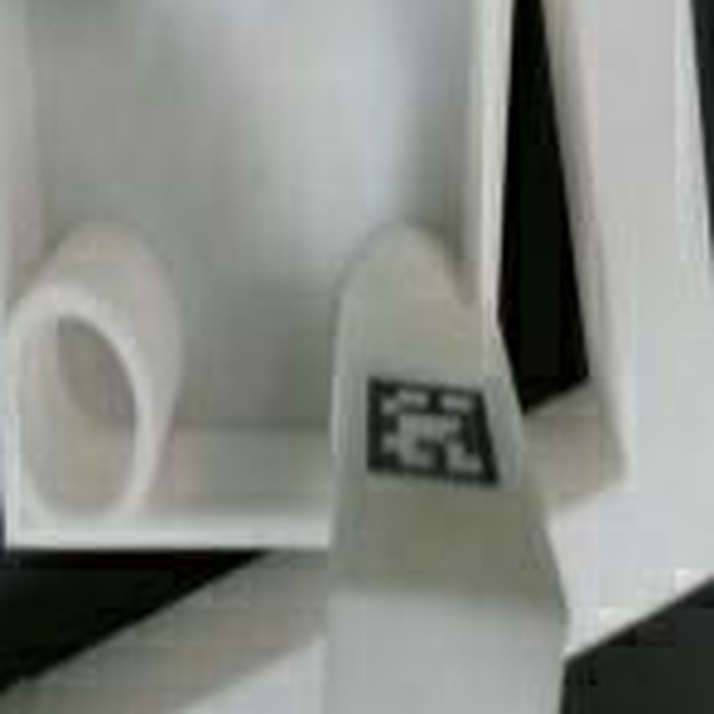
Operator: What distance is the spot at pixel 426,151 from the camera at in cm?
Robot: 17.0 cm.
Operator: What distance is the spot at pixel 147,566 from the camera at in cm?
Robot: 19.2 cm.
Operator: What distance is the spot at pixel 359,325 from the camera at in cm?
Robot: 14.1 cm.
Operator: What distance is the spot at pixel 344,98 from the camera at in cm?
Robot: 16.8 cm.
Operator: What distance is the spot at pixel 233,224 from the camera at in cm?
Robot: 17.3 cm.
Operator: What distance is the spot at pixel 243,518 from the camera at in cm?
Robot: 15.8 cm.
